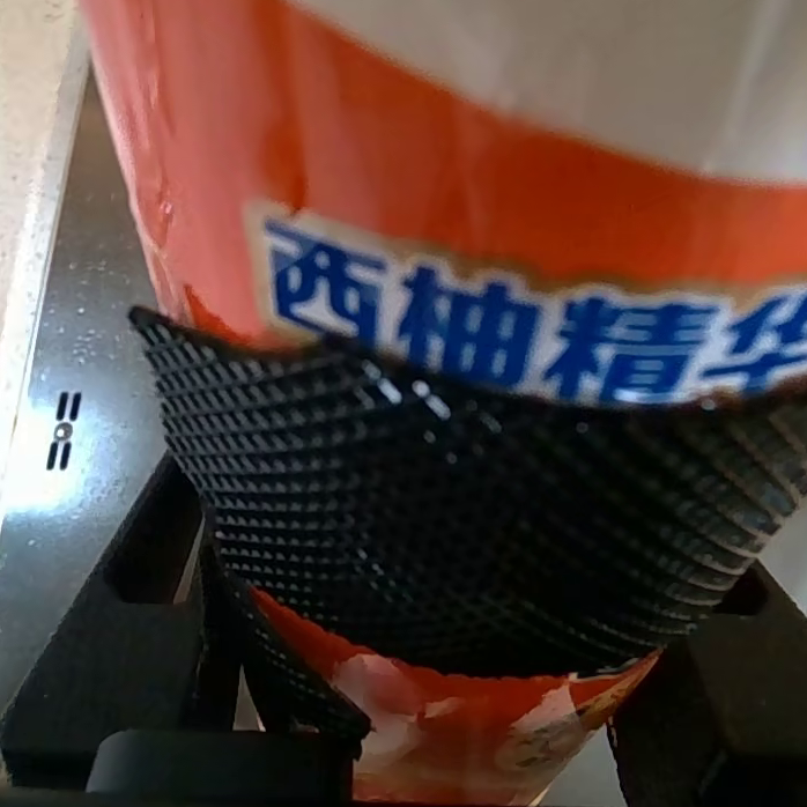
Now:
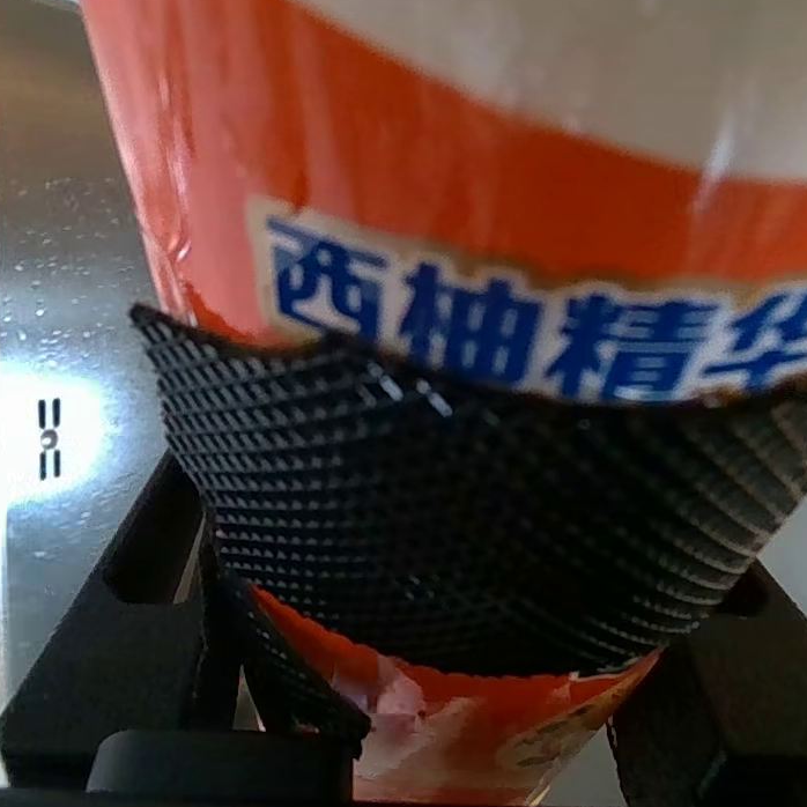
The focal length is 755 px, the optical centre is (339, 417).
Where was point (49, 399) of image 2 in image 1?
[71, 392]
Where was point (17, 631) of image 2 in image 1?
out of view
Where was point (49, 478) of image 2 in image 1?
[55, 468]
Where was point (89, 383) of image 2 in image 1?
[110, 383]
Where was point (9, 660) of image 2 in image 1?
out of view
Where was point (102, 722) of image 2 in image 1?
on the gripper
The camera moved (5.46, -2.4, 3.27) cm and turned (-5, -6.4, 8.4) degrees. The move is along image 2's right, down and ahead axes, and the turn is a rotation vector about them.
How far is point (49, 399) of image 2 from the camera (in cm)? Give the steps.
In image 1: (71, 392)
Lens distortion: small
With the camera's turn undone = (71, 392) rotated by (5, 6.4, -8.4) degrees = (156, 360)
Parallax in x = 156 - 49 = 107 px
Pixels from centre = 156 - 339 = -183 px
Depth = (focal length * move right - pixels from centre * move ahead) / parallax = (755 * 5.46 - (-183) * 3.27) / 107 = (4122.3 - (-598.41)) / 107 = 4720.71 / 107 = 44.1 cm
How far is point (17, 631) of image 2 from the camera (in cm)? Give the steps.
In image 1: out of view, so can't triangulate
Estimated depth ≈ 45.5 cm
